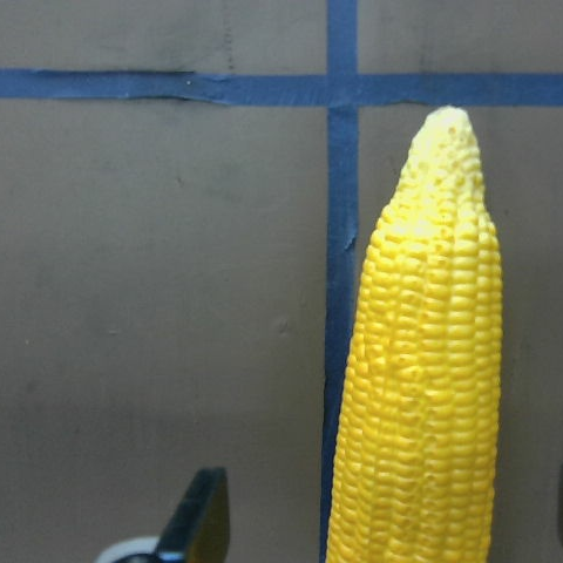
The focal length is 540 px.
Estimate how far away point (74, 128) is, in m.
0.195
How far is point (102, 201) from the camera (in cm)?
19.8
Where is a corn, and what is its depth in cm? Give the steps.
Location: (418, 422)
Endpoints: (353, 332), (500, 343)
Span in the image = √((500 − 353)² + (343 − 332)²) = 147 px
True span ≈ 4.3 cm
Depth = focal length × true span / span in the image = 540 × 4.3 / 147 = 15.8 cm
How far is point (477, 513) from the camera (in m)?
0.160
